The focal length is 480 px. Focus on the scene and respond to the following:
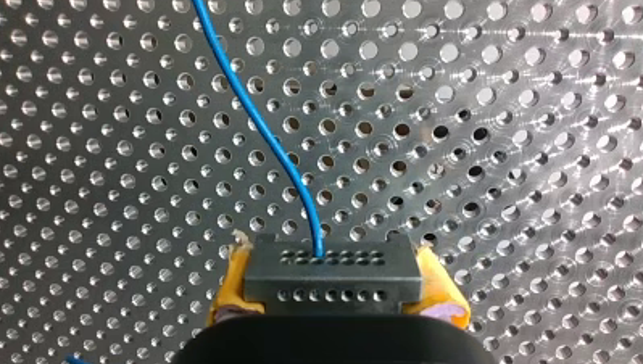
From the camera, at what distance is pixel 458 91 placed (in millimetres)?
248

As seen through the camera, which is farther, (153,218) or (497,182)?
(153,218)

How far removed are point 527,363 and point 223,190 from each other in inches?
8.07

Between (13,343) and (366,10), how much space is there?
330 mm

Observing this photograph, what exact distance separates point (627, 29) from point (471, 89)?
0.241ft

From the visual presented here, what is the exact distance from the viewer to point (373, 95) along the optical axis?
257 mm

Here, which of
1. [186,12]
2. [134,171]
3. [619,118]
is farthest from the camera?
[134,171]

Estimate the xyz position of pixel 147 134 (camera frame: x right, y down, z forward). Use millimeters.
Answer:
(-101, -28, 284)

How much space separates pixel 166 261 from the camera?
0.304m

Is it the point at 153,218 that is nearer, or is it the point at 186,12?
the point at 186,12

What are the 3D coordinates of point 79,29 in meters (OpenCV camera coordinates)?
(-0.134, -0.085, 0.275)

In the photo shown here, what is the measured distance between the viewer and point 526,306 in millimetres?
271

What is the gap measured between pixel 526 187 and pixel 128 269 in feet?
0.799

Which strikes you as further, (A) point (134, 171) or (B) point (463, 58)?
(A) point (134, 171)

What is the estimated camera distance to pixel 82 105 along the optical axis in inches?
11.27

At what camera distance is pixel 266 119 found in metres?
0.269

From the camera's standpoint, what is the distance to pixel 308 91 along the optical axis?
0.856ft

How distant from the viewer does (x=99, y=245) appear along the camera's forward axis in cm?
31.0

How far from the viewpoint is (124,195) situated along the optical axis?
297 millimetres

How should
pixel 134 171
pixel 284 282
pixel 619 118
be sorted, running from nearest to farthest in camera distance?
pixel 284 282, pixel 619 118, pixel 134 171

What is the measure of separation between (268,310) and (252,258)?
0.013m

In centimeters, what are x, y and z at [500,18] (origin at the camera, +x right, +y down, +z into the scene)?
(8.6, -7.8, 23.6)

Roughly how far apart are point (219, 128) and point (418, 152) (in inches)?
4.38
